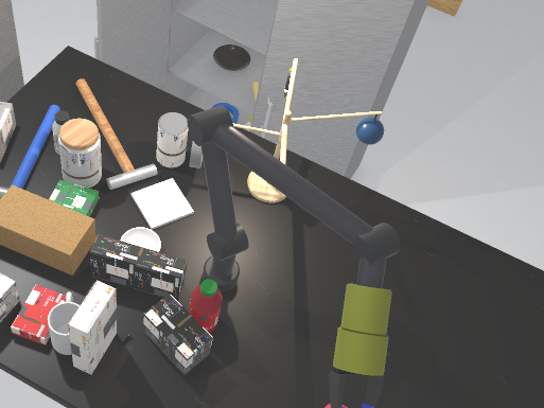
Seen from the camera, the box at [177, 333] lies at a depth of 4.2 ft.
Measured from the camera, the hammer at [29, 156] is 5.0 ft away.
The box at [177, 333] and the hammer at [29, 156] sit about 1.8 ft from each other.
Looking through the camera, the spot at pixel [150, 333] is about 4.3 ft away.
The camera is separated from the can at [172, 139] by 4.9 ft.
